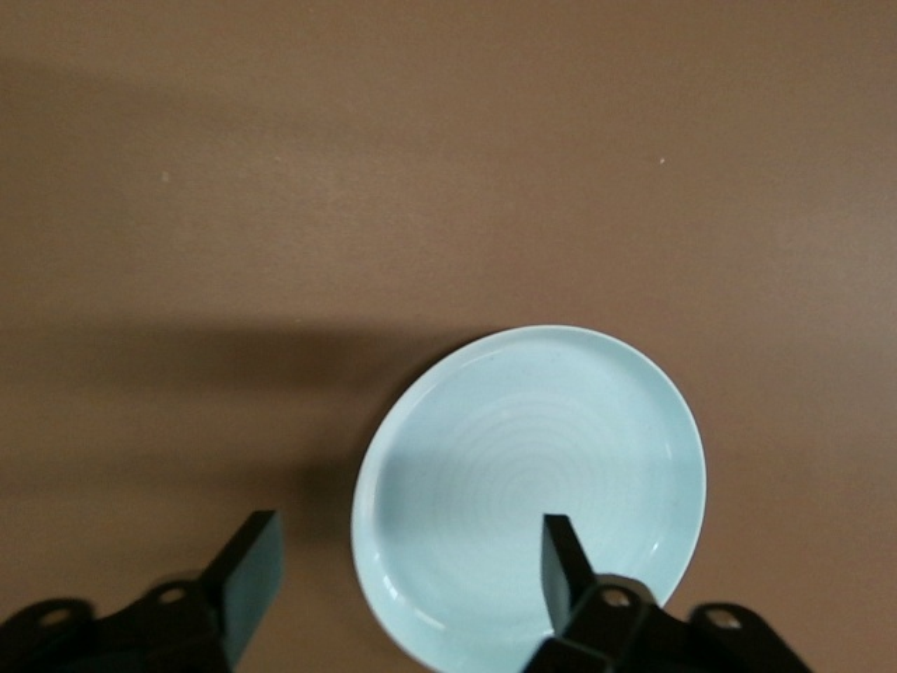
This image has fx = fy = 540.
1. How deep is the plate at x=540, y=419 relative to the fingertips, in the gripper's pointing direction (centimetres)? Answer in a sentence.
Looking down the gripper's axis, the fingertips are behind the plate by 11.4 cm.
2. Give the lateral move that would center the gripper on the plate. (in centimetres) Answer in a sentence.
Taken left-right from the claw, the plate is located 5.7 cm right.
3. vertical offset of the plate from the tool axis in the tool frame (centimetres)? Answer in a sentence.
On the wrist cam picture, the plate is away from where the fingers aim, vertically, by 0.5 cm up.
